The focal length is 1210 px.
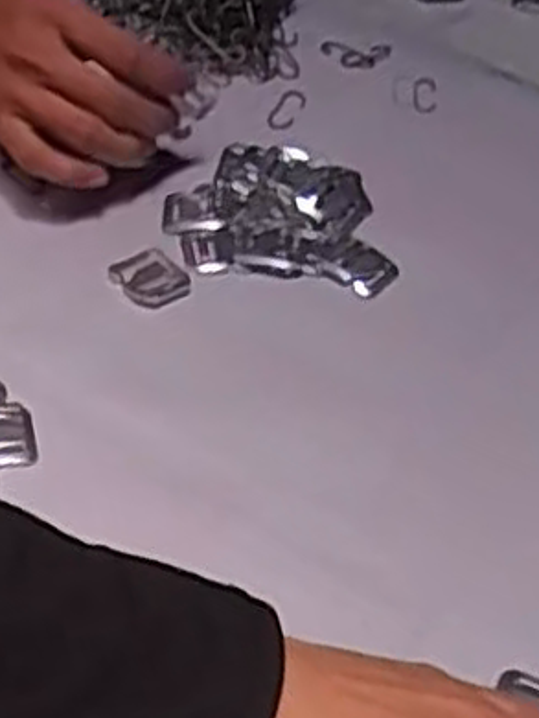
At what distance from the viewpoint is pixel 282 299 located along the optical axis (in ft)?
1.93

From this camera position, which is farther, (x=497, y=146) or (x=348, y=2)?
(x=348, y=2)

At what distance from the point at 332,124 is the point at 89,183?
0.568ft

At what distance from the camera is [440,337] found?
0.58 meters

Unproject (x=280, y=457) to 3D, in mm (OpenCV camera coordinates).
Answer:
(5, 42, 517)

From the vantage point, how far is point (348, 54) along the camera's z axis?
75.8 cm

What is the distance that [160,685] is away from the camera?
33.8 centimetres

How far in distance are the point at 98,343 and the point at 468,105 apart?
0.999 ft

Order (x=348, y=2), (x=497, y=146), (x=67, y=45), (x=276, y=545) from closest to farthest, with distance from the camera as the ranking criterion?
(x=276, y=545), (x=67, y=45), (x=497, y=146), (x=348, y=2)

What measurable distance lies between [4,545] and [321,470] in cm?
20.4

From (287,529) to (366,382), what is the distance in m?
0.10

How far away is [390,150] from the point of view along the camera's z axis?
0.69m

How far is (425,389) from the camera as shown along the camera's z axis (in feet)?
1.83

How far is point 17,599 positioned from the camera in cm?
32.9

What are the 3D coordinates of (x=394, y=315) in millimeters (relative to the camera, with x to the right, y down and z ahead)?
(60, -20, 591)

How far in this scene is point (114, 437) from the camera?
515 millimetres

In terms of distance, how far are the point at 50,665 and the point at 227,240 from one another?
32.3 centimetres

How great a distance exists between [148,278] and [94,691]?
0.29 meters

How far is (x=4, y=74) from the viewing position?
58.5 centimetres

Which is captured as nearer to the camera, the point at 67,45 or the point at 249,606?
the point at 249,606

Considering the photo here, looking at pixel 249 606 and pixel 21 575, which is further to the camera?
pixel 249 606

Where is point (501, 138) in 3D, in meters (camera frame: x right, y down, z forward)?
(0.132, -0.124, 0.711)

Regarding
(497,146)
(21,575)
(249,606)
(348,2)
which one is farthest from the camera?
(348,2)
